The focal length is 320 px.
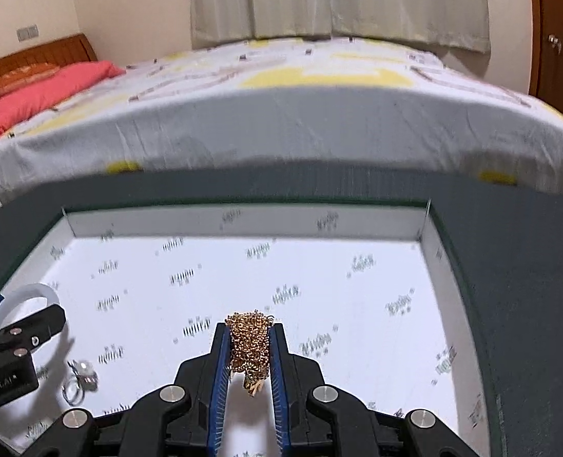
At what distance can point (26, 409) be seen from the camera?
12.4cm

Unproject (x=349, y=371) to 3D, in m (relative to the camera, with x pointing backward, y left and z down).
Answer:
(-0.151, -0.037, 0.073)

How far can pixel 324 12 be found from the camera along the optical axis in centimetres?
136.2

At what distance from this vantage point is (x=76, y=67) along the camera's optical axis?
1.147 meters

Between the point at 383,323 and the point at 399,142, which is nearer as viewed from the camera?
the point at 383,323

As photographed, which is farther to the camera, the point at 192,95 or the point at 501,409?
the point at 192,95

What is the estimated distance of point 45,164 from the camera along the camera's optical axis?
1.637 ft

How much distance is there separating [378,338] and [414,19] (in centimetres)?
171.9

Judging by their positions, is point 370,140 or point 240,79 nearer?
point 370,140

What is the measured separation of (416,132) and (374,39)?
4.618ft

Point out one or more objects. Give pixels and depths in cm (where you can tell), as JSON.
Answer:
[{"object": "bunched gold chain", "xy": [247, 347]}, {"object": "box", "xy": [250, 213], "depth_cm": 23.6}]

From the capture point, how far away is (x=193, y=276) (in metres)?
0.216

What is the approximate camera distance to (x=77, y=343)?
169mm

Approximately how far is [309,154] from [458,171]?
20.5 centimetres

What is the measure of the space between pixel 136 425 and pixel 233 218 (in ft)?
0.624

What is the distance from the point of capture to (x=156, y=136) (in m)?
0.442

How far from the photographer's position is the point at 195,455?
0.189 feet

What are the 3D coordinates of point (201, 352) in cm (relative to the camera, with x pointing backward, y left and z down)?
(-16.6, 4.5, 7.0)
